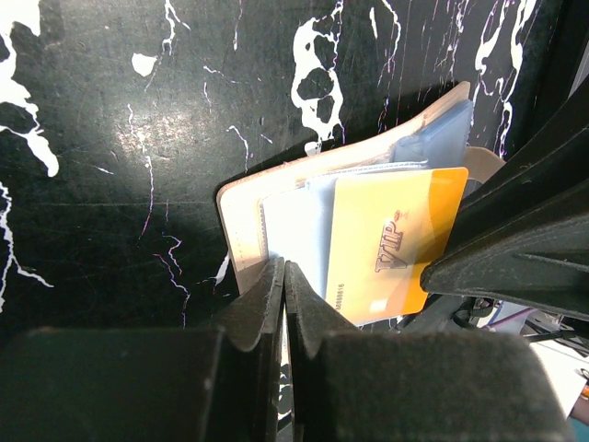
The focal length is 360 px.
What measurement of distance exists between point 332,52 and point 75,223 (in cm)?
10.2

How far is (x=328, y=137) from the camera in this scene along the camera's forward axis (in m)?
0.146

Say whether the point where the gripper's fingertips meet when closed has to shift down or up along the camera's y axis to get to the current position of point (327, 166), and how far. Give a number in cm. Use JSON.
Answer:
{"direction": "up", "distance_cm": 4.1}

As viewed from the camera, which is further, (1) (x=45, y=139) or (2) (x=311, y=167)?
(2) (x=311, y=167)

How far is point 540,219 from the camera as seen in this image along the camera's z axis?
13.0 cm

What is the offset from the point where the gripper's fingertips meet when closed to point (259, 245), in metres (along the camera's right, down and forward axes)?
(-0.009, -0.010, -0.010)

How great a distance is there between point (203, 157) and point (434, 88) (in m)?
0.131

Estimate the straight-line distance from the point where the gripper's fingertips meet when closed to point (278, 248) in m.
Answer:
0.010

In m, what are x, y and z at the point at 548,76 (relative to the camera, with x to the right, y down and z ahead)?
(0.191, -0.108, 0.261)

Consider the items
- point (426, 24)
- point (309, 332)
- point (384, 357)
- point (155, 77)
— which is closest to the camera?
point (384, 357)

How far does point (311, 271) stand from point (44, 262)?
9.8cm

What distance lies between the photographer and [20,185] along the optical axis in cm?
8.5

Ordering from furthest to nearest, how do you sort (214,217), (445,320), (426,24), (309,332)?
(445,320), (426,24), (214,217), (309,332)

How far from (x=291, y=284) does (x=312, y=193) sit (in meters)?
0.042

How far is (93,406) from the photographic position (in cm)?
2.9

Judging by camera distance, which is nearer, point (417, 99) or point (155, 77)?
point (155, 77)

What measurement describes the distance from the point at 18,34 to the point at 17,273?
5.7 centimetres

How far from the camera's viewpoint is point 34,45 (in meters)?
0.077

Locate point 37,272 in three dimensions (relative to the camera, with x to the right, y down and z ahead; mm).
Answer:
(-67, 13, 95)

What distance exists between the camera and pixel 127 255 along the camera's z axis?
4.32 inches

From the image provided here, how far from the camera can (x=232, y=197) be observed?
12.4 cm

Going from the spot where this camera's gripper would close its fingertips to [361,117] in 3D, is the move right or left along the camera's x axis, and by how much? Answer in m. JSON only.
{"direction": "right", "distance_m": 0.033}

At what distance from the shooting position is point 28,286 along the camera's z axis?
0.311 ft

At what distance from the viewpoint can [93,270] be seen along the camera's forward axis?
0.342 feet

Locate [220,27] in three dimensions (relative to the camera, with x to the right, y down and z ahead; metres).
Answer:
(-0.019, -0.055, 0.101)

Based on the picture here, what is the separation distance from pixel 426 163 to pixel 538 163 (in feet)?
0.144

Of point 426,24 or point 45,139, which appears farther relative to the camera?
point 426,24
